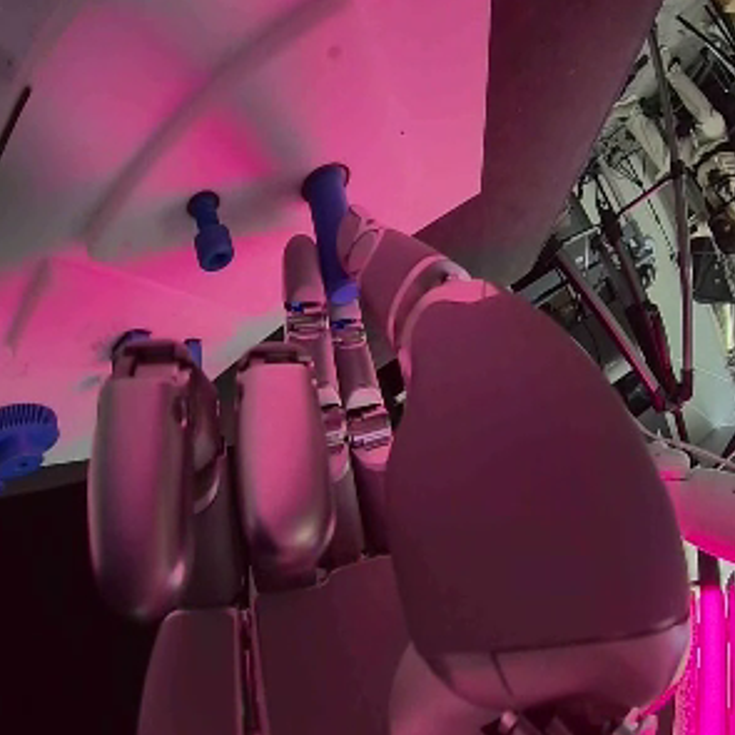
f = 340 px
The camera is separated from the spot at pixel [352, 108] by 11.0 cm.
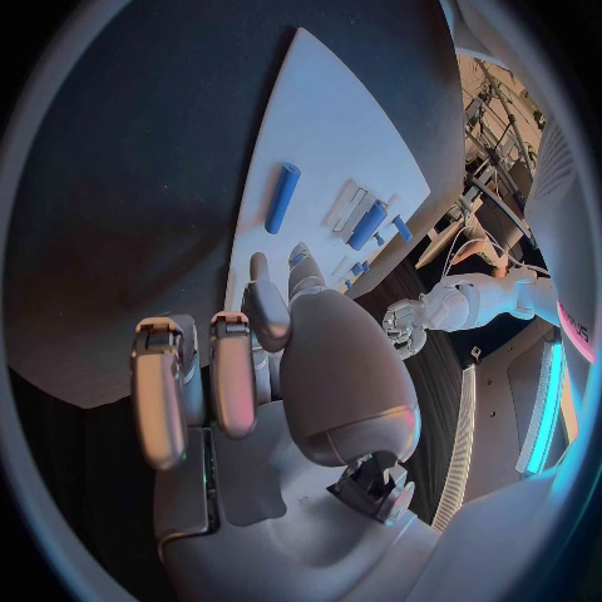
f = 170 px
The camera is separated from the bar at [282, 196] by 11.7 cm.
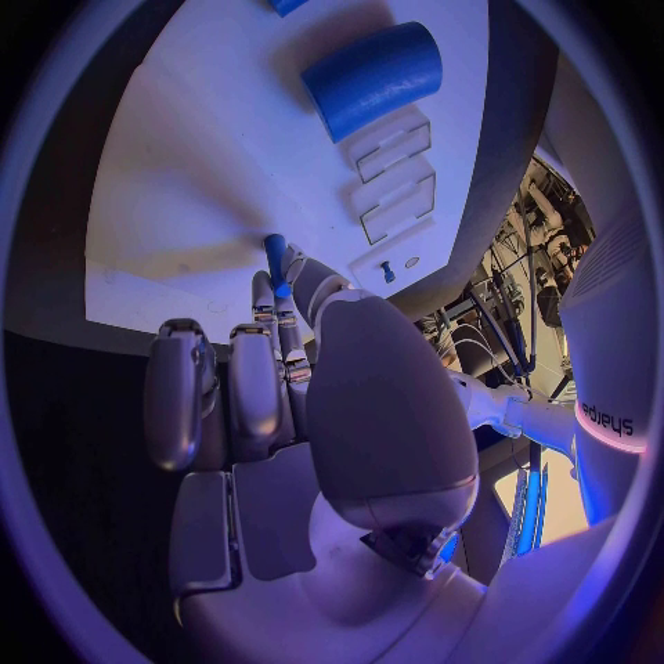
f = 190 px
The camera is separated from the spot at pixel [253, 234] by 13.7 cm.
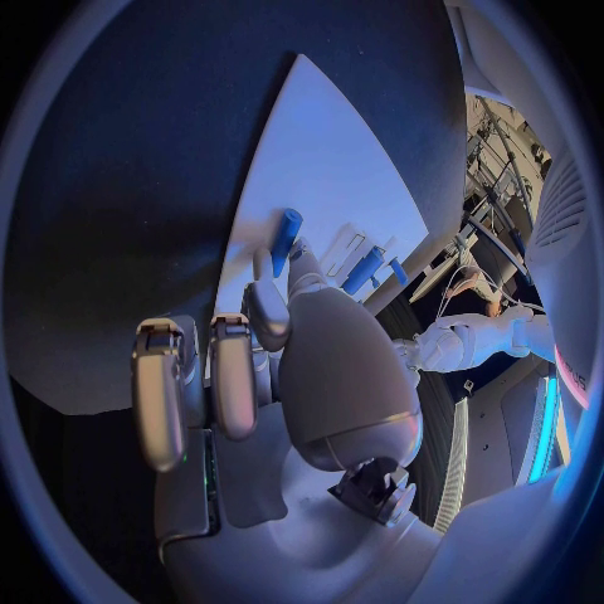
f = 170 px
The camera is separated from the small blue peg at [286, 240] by 12.2 cm.
